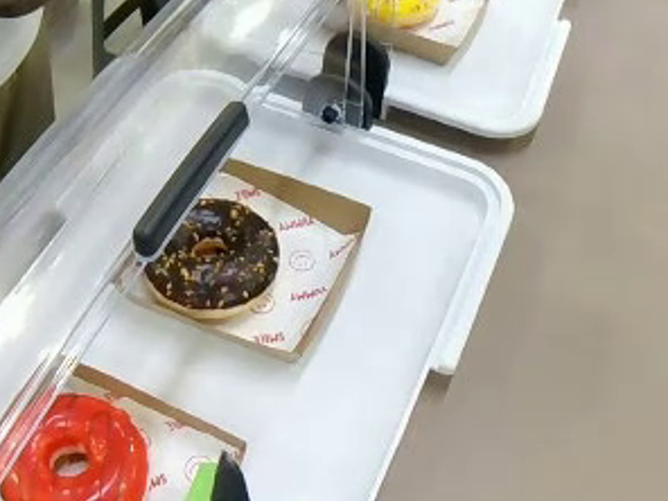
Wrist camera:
In this photo, does the point at (416, 240) lie less than 100cm from the point the shot was taken from? -> yes
The point at (326, 195) vs the point at (542, 46): is the first one nearer the camera? -> yes
Camera distance of the point at (357, 389), in cm? -> approx. 51.0cm
Need to know how much deeper the point at (389, 1) is than the point at (461, 323). Use cm. -> approx. 20.2cm
